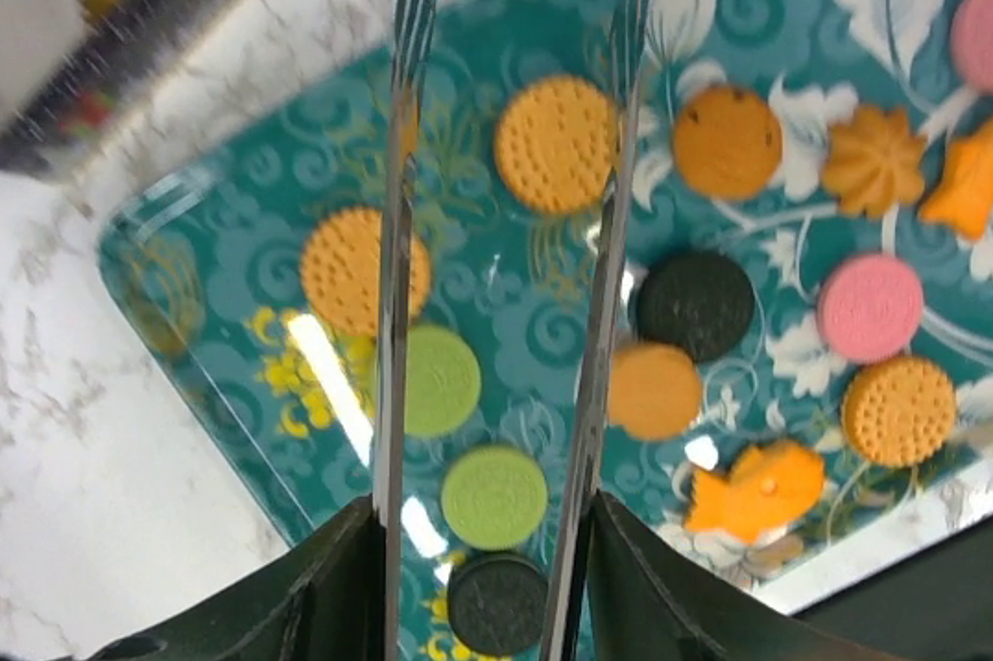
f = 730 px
<question>If a waterline drawn on the image rose steadily from its bottom edge, which of the patterned round cookie at x=554, y=135 or the round orange cookie at x=897, y=403 would it reach first?</question>
<answer>the round orange cookie</answer>
<question>Gripper's leading side when heading for the round orange cookie at x=897, y=403, camera view: right or left?</question>
<answer>right</answer>
<question>Left or right: which direction should I push the teal tray at x=202, y=252 to widen its gap from the photo's centre line?</question>
<answer>left</answer>
<question>If paper is unrolled rightward across the image from beyond both, which of the patterned round cookie at x=554, y=135 or the round orange cookie at x=897, y=403 vanishes under it second?</question>
<answer>the round orange cookie</answer>
